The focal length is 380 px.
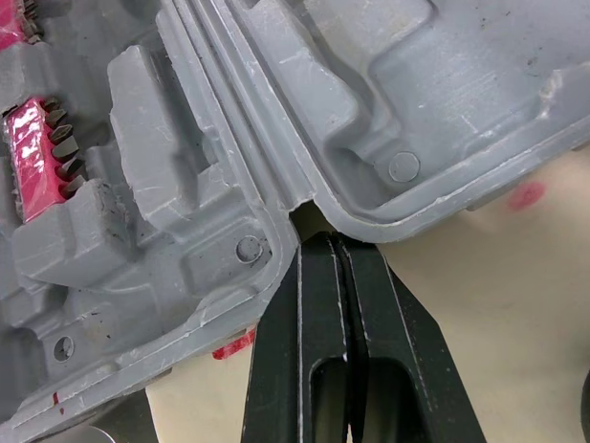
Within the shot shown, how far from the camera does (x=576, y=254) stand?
8.7cm

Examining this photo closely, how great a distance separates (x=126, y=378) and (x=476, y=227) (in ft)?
0.31

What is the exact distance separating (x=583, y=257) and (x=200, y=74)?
0.354ft

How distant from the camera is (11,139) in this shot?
5.21 inches

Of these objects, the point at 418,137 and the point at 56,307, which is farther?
the point at 56,307

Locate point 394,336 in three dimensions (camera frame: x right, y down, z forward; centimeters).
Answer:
(1.6, 1.8, 6.0)

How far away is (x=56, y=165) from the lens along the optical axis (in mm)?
125

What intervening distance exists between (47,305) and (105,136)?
6.1cm

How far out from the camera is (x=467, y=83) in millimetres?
97

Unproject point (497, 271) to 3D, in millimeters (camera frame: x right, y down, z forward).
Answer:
(49, 12, 90)

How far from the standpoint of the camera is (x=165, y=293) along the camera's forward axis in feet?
0.37

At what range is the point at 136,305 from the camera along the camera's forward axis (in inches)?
4.60

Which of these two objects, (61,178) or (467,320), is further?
(61,178)

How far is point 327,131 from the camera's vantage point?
0.09 metres

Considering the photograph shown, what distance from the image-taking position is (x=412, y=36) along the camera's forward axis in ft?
0.34

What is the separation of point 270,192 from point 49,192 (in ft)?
0.25

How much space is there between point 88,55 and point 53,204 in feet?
0.22

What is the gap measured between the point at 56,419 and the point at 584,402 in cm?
12.8

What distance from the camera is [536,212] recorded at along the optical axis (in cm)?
8.9

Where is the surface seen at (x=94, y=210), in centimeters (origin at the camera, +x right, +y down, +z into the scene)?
(-6.2, -0.3, 11.6)

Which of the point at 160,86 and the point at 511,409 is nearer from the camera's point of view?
the point at 511,409
